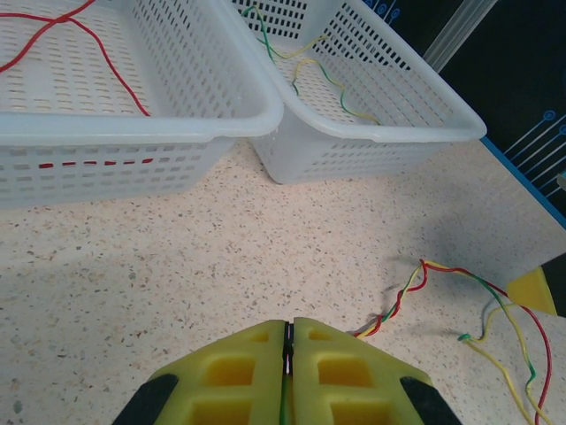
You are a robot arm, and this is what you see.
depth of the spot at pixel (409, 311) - 12.0 inches
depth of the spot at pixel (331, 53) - 20.3 inches
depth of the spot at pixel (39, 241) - 8.5 inches
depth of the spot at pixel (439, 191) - 18.1 inches
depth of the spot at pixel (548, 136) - 24.1 inches
